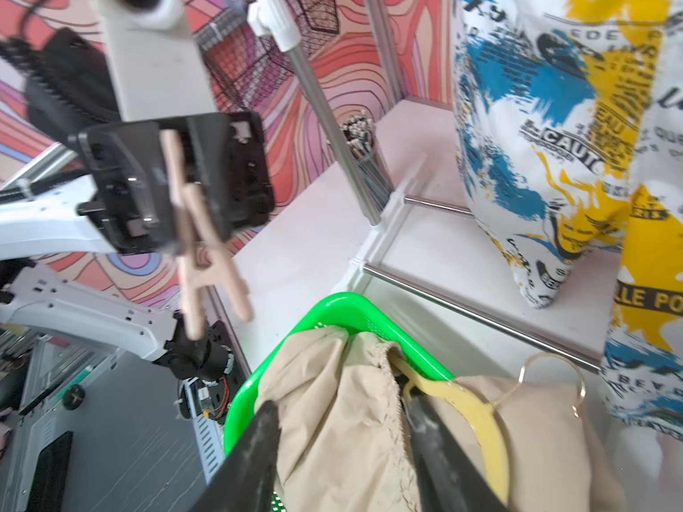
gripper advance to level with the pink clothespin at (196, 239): 5cm.
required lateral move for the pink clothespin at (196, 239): Left.
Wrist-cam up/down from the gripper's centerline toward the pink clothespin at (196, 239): Up.
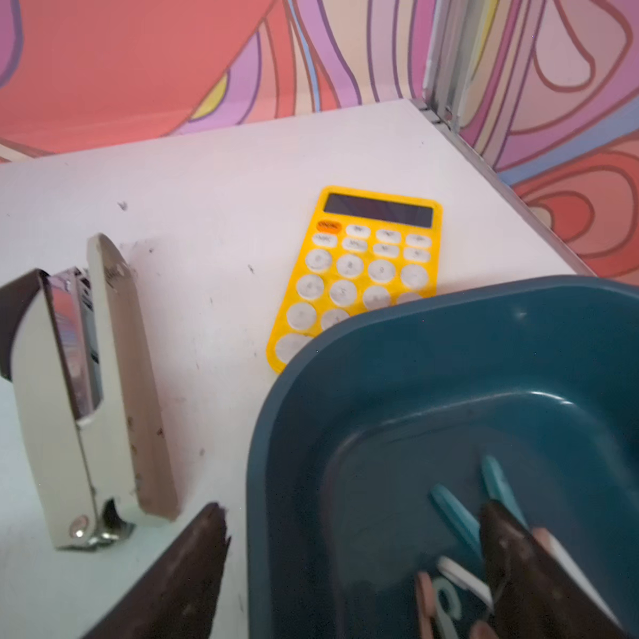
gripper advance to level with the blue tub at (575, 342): 7cm.
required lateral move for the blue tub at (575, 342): Right.
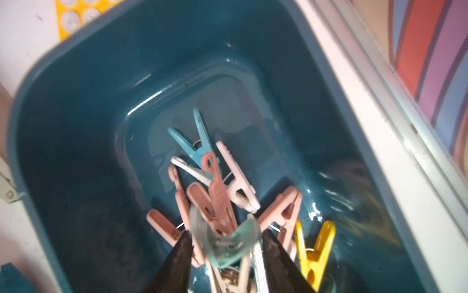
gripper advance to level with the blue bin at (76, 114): 4cm.
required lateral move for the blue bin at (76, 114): Left.
